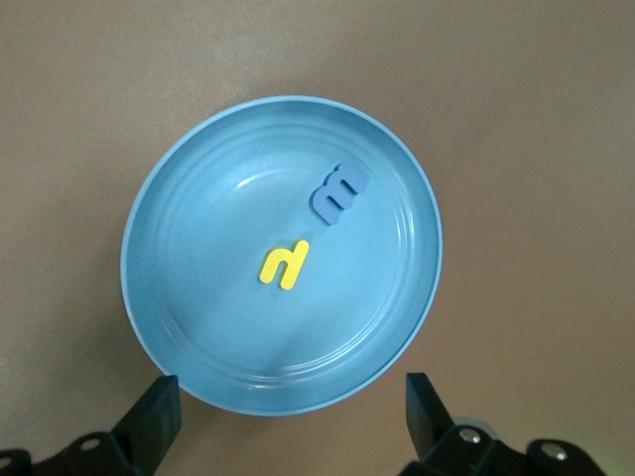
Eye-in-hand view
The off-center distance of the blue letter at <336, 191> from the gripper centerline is 0.023 m to the right.
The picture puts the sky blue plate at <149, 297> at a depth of 0.216 m.
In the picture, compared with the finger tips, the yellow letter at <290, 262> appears higher.
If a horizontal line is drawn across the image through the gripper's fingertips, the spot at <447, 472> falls below it.
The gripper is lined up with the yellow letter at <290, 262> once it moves 0.007 m to the left and 0.036 m up.
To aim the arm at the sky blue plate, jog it 0.085 m to the left and 0.020 m up.
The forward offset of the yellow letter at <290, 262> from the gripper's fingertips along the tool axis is 0.082 m.
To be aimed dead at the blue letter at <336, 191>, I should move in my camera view up.
